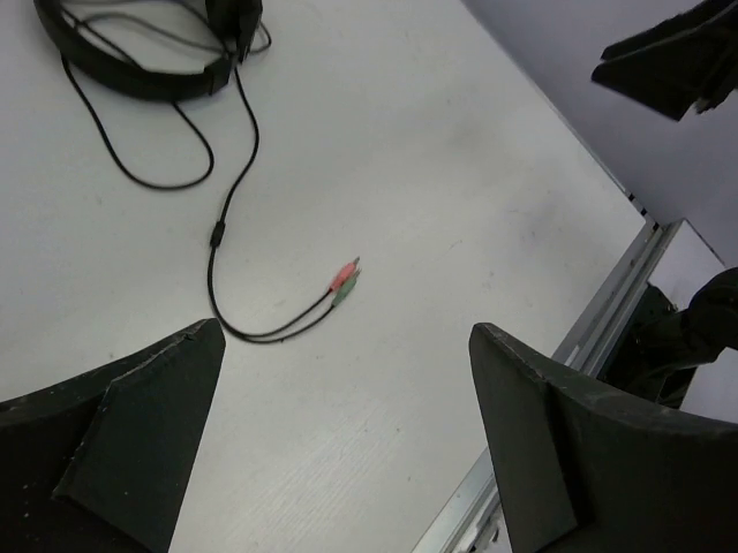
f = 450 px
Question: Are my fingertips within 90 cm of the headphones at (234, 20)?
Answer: yes

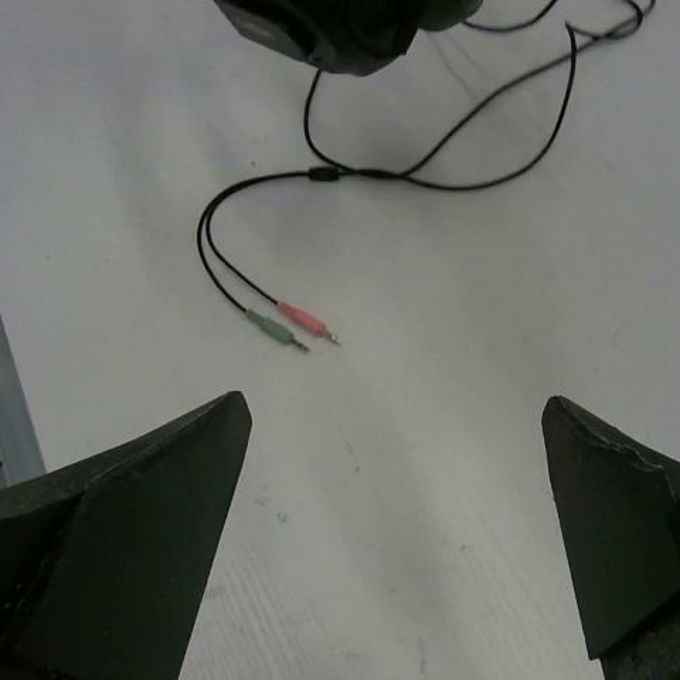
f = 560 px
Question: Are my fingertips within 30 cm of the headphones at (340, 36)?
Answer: yes

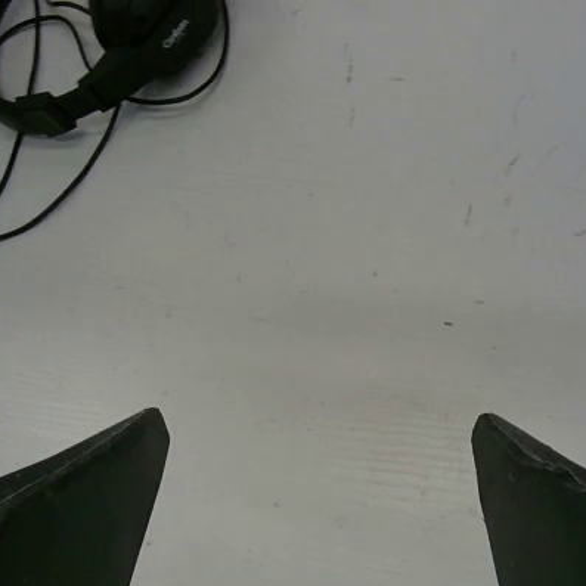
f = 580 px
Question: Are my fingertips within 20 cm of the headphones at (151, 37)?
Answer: no

